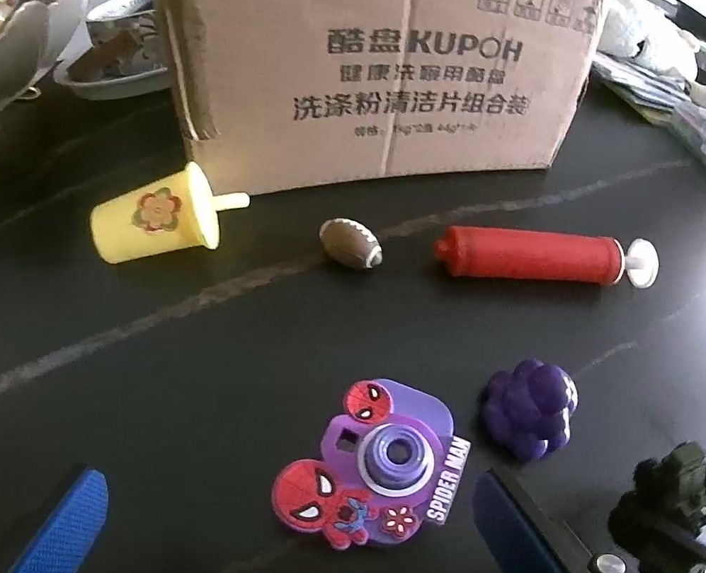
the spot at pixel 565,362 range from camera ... 185 millimeters
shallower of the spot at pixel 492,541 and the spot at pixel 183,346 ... The spot at pixel 492,541
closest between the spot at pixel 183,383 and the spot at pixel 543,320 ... The spot at pixel 183,383
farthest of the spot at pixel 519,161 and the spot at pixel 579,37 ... The spot at pixel 519,161
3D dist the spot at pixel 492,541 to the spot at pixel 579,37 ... 247 millimeters
